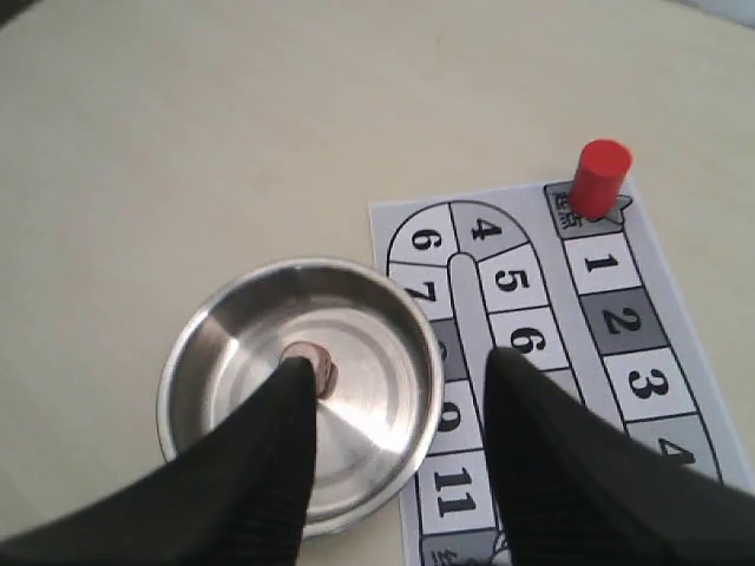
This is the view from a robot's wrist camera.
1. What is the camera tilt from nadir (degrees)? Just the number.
28
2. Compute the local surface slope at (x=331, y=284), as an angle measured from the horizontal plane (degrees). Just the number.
81
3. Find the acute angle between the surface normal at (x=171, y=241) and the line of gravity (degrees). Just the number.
0
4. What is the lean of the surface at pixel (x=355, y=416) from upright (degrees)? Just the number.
89
